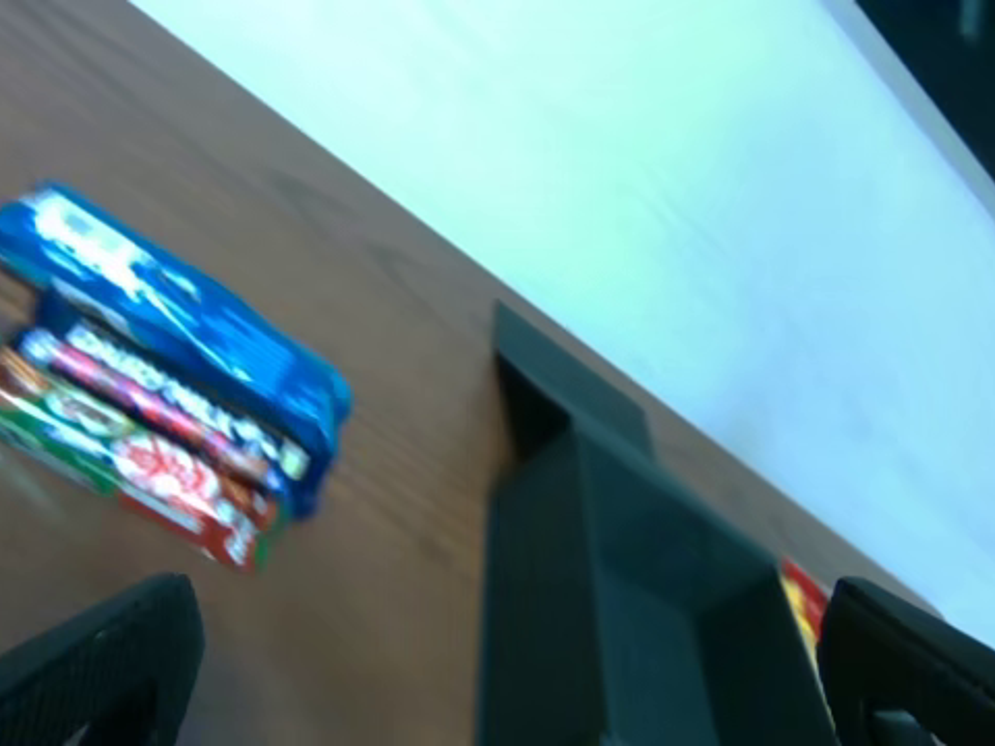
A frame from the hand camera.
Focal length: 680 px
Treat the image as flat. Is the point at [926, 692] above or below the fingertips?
below

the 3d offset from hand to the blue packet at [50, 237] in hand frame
left: 18.5 cm / up: 0.2 cm / forward: 19.8 cm

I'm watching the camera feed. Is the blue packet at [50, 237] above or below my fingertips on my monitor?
above

